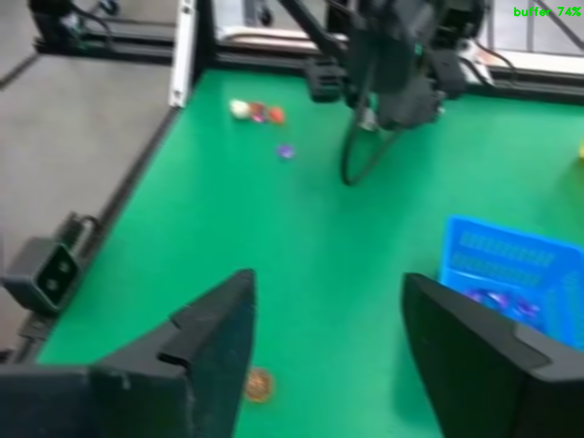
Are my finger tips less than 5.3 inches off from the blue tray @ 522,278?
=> no
